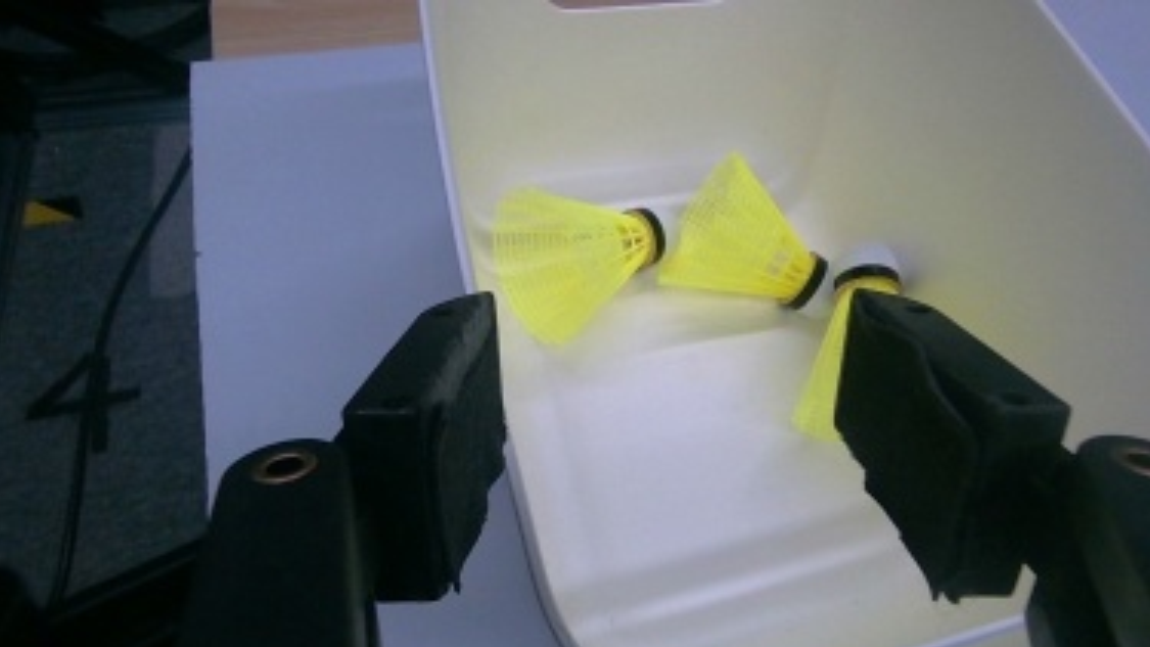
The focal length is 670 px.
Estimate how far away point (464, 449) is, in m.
0.084
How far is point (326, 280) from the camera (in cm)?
29.8
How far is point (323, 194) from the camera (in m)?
0.319
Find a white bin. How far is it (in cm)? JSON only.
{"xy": [924, 124], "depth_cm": 25.2}
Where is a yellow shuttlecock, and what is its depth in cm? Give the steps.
Location: (575, 246)
Endpoints: (515, 190), (613, 296)
Apparent size = sqrt((613 - 515)**2 + (296 - 190)**2) = 144 px
Actual size ~ 6.0 cm
Distance = focal length * actual size / apparent size = 670 * 6.0 / 144 = 27.9 cm
